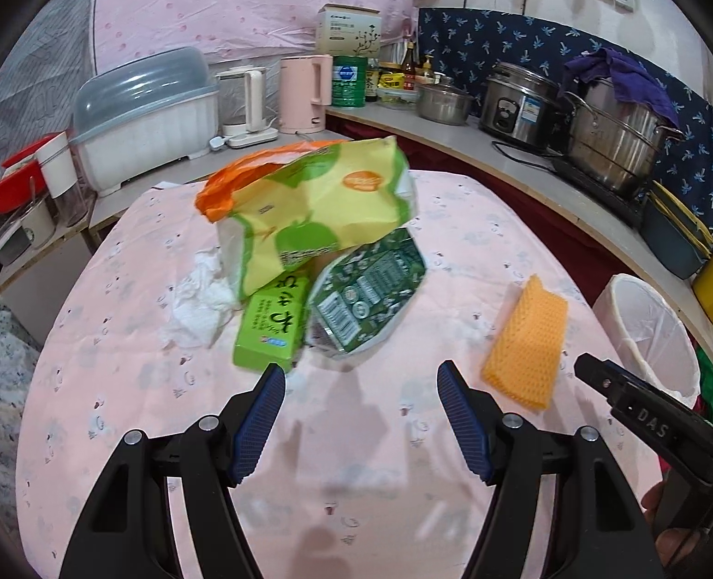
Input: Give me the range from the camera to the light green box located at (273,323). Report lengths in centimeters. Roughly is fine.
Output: roughly 20 cm
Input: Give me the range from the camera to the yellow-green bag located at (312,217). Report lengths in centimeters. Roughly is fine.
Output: roughly 17 cm
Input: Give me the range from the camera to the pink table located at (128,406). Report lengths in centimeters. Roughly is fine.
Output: roughly 16 cm
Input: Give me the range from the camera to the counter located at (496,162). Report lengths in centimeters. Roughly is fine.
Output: roughly 51 cm
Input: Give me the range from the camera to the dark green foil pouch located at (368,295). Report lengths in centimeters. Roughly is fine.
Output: roughly 21 cm
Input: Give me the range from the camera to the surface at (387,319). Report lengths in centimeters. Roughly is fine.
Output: roughly 21 cm
